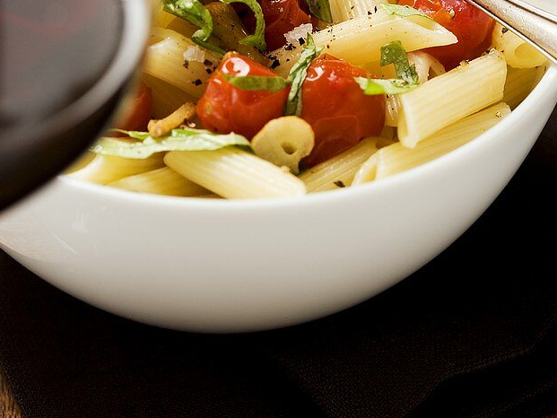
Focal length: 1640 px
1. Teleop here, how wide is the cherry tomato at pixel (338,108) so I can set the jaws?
24 mm
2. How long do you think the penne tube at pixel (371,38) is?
47 mm
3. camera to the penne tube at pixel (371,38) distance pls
434 mm
